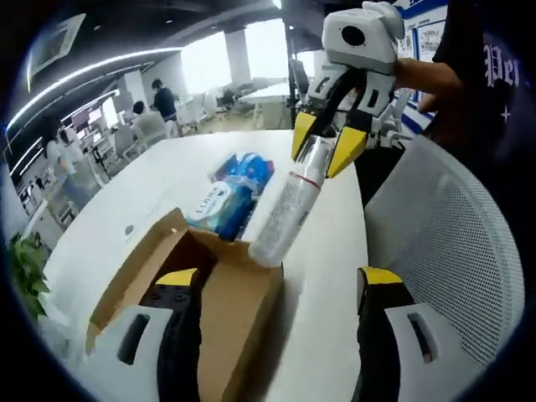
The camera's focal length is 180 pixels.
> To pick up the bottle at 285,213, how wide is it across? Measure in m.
0.027 m
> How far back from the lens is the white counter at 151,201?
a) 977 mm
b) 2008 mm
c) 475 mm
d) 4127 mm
c) 475 mm
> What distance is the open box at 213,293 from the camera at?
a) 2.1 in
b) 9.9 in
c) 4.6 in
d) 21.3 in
b) 9.9 in
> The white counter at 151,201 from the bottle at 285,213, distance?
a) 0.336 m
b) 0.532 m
b) 0.532 m
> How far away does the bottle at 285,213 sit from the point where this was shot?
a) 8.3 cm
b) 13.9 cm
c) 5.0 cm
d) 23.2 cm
b) 13.9 cm
